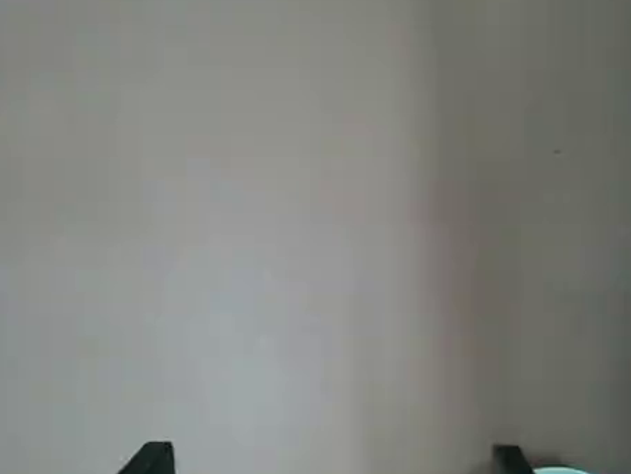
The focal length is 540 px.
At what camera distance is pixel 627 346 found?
57.2 cm

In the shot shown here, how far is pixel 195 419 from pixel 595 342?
0.465 m

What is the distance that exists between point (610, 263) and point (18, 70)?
2.207ft

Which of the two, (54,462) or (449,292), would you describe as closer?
(449,292)

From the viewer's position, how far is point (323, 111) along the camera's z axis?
1.931 ft

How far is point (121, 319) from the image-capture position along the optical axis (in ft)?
2.028

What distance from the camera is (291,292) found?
601 mm

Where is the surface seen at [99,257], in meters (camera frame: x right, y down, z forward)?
(-0.236, 0.024, 0.616)

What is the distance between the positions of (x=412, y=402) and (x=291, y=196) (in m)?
0.268

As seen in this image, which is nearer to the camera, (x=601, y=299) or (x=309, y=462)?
(x=601, y=299)

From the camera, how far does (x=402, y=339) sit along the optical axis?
594mm

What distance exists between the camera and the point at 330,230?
594 millimetres

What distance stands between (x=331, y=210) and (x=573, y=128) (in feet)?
0.905

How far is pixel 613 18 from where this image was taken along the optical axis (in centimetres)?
55.8

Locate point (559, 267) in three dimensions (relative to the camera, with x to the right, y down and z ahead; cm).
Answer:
(27.1, 3.4, 57.5)

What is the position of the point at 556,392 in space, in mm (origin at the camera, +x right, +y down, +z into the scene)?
(276, 178, 582)

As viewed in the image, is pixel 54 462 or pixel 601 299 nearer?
pixel 601 299

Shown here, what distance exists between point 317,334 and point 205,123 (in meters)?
0.259

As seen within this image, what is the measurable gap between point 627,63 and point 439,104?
0.206m

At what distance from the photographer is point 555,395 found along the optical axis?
0.582 m

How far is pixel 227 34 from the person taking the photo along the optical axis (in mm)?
593
